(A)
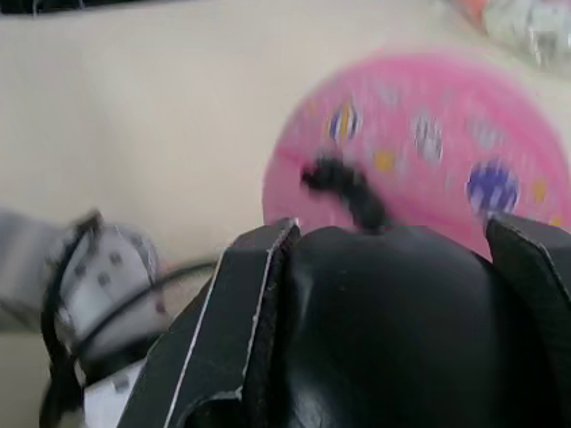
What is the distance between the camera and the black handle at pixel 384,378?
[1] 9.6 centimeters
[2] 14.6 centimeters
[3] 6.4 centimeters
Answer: 3
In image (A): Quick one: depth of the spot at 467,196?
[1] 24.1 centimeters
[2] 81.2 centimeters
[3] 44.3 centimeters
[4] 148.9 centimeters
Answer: 1
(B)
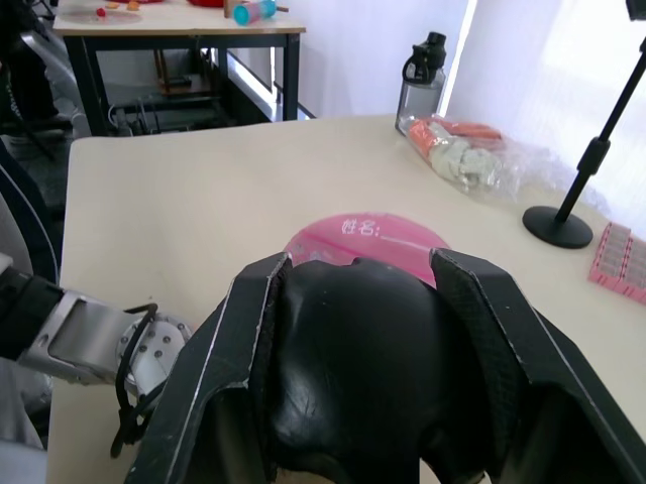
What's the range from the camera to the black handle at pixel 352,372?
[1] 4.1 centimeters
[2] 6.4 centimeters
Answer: 2
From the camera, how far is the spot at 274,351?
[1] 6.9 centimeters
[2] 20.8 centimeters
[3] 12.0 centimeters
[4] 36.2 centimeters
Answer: 1
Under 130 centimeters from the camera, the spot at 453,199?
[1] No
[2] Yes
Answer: 2
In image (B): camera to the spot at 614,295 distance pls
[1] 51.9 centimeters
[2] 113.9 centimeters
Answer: 1
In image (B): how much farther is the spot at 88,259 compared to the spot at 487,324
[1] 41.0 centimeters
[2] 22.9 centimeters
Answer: 1
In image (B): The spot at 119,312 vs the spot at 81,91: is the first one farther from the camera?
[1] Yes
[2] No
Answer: 2
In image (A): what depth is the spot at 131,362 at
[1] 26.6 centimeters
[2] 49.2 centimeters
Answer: 1
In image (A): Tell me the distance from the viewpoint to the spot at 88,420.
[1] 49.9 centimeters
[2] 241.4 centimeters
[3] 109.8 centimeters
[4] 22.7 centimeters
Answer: 4
